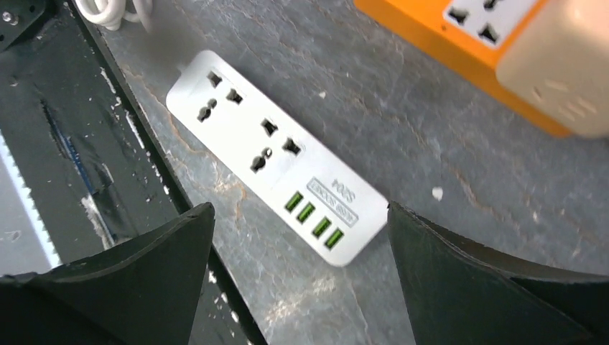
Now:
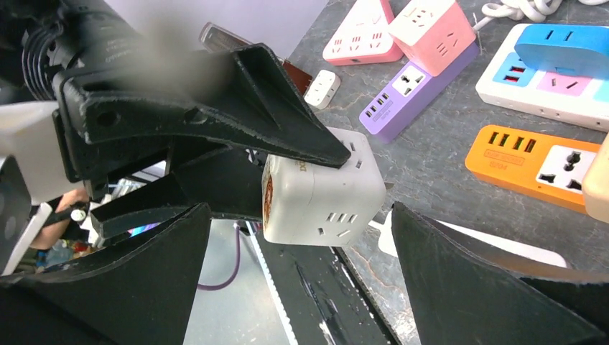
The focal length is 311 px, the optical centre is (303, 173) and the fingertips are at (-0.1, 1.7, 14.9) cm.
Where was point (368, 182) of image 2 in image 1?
out of view
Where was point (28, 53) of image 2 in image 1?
out of view
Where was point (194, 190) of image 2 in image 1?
out of view
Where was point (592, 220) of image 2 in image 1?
[474, 90]
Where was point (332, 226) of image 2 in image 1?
out of view
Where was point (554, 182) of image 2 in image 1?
[464, 25]
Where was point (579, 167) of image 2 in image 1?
[505, 8]
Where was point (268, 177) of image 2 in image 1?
out of view
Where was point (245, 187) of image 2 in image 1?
out of view
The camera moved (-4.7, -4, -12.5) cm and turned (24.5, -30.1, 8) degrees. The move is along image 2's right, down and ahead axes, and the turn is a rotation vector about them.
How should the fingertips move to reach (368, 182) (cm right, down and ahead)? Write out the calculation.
In image 1: out of view, so can't triangulate
Estimated depth ≈ 16.3 cm
Right of the camera = (x − centre x) × depth ÷ focal length = (368 − 303) × 16.3 ÷ 311 = 3.4 cm
Down from the camera = (y − centre y) × depth ÷ focal length = (182 − 173) × 16.3 ÷ 311 = 0.5 cm
From the fingertips = (right, down, depth) − fingertips = (3.4, 0.5, 16.3) − (-0.1, 1.7, 14.9) = (3.5, -1.2, 1.4) cm
Between the fingers? no
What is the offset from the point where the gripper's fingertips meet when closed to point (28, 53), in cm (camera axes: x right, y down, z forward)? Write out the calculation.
In image 1: out of view, so can't triangulate
Estimated depth ≈ 17.4 cm
Right of the camera = (x − centre x) × depth ÷ focal length = (28 − 303) × 17.4 ÷ 311 = -15.4 cm
Down from the camera = (y − centre y) × depth ÷ focal length = (53 − 173) × 17.4 ÷ 311 = -6.7 cm
From the fingertips = (right, down, depth) − fingertips = (-15.4, -6.7, 17.4) − (-0.1, 1.7, 14.9) = (-15.3, -8.4, 2.5) cm
Between the fingers? no
